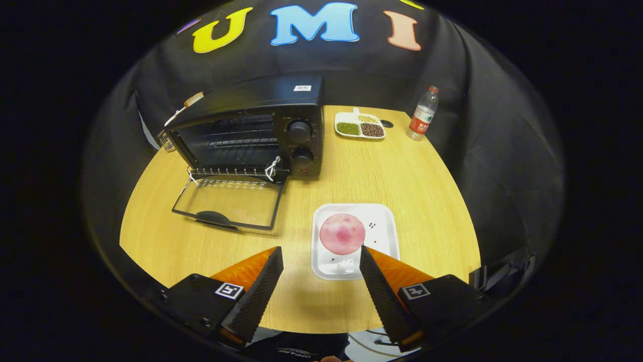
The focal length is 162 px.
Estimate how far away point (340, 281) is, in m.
0.215
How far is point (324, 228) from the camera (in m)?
0.288
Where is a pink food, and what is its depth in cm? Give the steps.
Position in the image: (342, 234)
Opposite edges: (319, 234), (365, 234)
Size in the image = 365 - 319 = 46 px
Physical size: about 8.3 cm
Distance from the camera = focal length * physical size / size in the image = 162 * 8.3 / 46 = 29.2 cm
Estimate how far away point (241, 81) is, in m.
0.493
